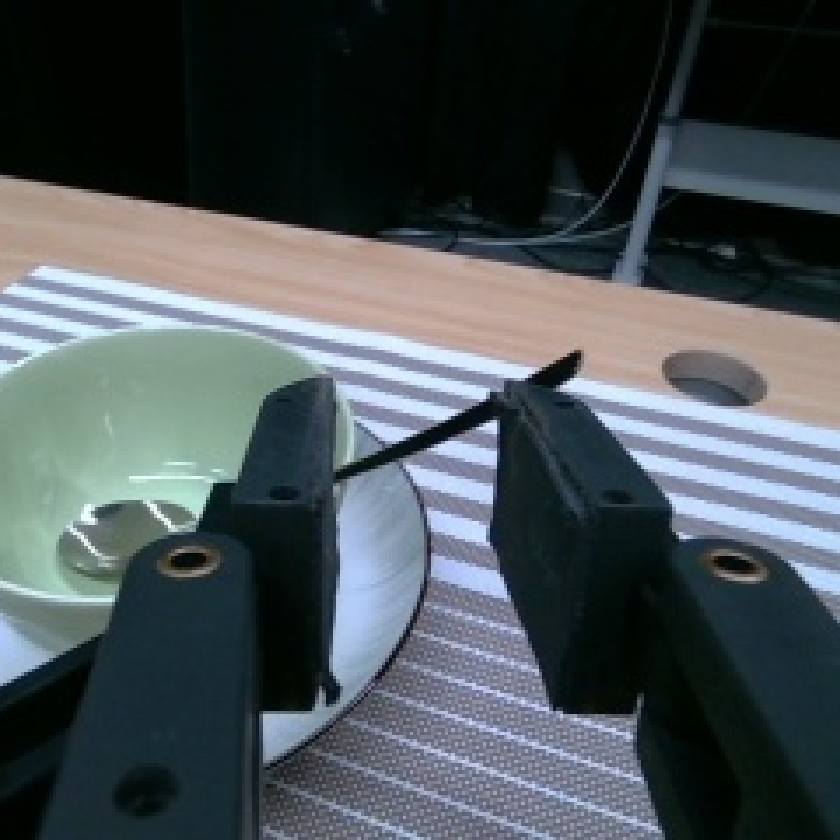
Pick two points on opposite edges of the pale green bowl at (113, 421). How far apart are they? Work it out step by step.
Actual size ≈ 6.9 cm
Edges: (19, 365), (171, 499)
Size in pixels = √((171 − 19)² + (499 − 365)²) = 203 px
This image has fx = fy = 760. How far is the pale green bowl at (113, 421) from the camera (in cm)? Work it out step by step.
Distance from the camera = focal length × actual size ÷ size in pixels = 760 × 6.9 ÷ 203 = 25.8 cm
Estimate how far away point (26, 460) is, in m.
0.246
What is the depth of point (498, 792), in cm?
21.1
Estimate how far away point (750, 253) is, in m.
1.946
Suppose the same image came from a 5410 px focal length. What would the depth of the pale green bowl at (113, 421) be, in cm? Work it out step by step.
Distance from the camera = focal length × actual size ÷ size in pixels = 5410 × 6.9 ÷ 203 = 183.9 cm
